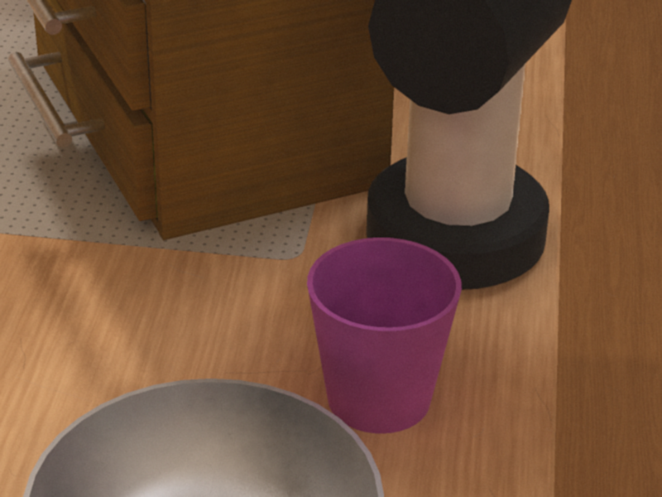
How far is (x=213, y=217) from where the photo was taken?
1069mm

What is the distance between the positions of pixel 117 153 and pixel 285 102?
120 millimetres

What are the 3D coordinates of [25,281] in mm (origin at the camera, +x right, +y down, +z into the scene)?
(-193, 21, 1025)

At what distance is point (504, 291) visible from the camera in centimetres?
102.4

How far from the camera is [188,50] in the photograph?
3.246 ft

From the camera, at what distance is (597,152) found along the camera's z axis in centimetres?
234.4

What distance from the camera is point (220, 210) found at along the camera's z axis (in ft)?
3.505

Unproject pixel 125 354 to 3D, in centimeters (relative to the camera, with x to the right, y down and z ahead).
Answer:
(-12.3, 6.3, 96.8)

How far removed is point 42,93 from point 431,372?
14.76 inches

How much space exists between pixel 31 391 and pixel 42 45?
35.8 centimetres

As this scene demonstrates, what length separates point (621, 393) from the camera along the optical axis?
191.5 cm

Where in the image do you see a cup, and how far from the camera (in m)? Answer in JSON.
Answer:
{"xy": [381, 359], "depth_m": 0.872}

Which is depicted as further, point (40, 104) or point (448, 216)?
point (40, 104)

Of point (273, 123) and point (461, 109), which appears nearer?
point (461, 109)

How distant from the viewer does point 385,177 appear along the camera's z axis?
3.491 feet

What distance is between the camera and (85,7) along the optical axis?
3.402 feet

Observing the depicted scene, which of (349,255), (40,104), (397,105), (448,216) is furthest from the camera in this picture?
(397,105)

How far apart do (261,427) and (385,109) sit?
28.6 cm
